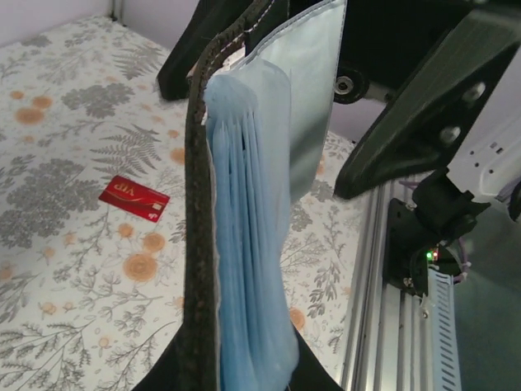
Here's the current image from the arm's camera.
Measured along its longest side, the red card at 124,194 is about 83 mm.
From where the picture was taken, the red card at 124,194 is about 496 mm away.
